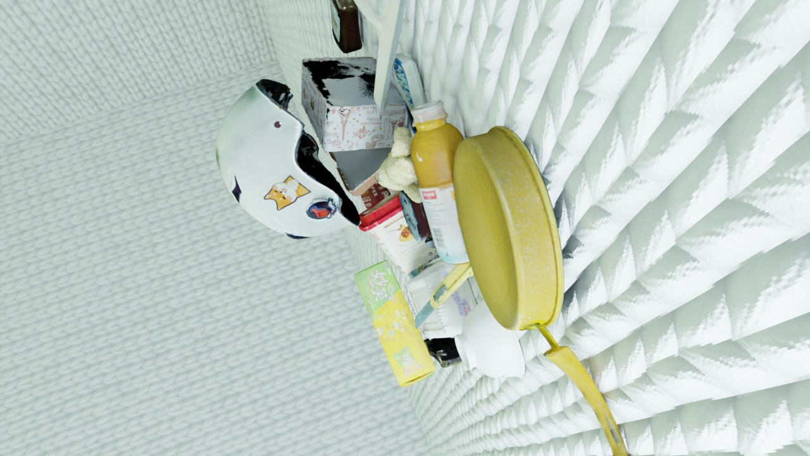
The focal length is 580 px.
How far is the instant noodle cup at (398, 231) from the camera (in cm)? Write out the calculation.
Edges: (375, 206), (417, 268)
True span across the line of sight ≈ 13.0 cm
Apparent span = √((417 − 375)² + (268 − 206)²) = 75 px
Depth = focal length × true span ÷ apparent span = 580 × 13.0 ÷ 75 = 100.5 cm
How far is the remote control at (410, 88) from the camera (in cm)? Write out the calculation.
Edges: (394, 61), (414, 131)
True span across the line of sight ≈ 9.7 cm
Apparent span = √((414 − 394)² + (131 − 61)²) = 73 px
Depth = focal length × true span ÷ apparent span = 580 × 9.7 ÷ 73 = 77.1 cm
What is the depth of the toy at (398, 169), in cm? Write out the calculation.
Edges: (403, 127), (415, 202)
True span across the line of sight ≈ 10.1 cm
Apparent span = √((415 − 403)² + (202 − 127)²) = 76 px
Depth = focal length × true span ÷ apparent span = 580 × 10.1 ÷ 76 = 77.1 cm
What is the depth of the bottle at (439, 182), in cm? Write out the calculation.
Edges: (439, 100), (447, 263)
True span across the line of sight ≈ 19.0 cm
Apparent span = √((447 − 439)² + (263 − 100)²) = 163 px
Depth = focal length × true span ÷ apparent span = 580 × 19.0 ÷ 163 = 67.6 cm
